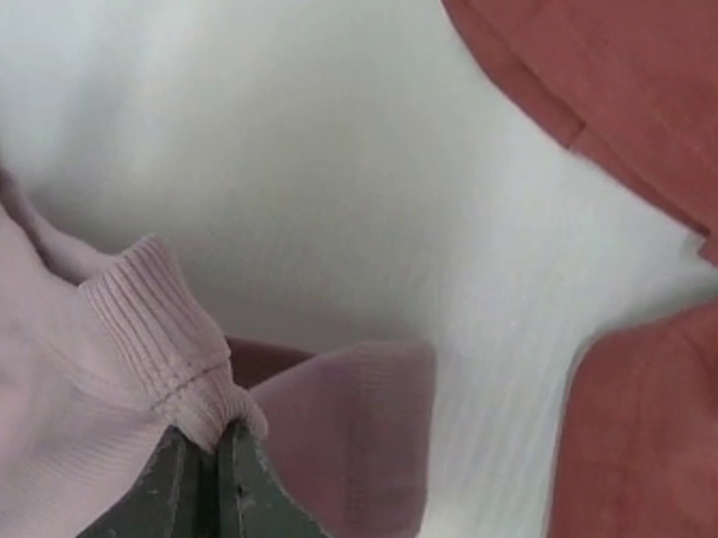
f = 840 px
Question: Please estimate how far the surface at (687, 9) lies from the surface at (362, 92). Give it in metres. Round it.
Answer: About 0.10 m.

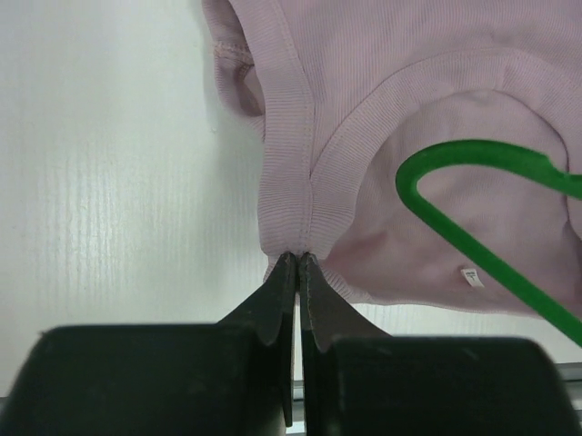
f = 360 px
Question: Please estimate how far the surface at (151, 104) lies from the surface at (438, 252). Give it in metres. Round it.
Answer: About 0.20 m.

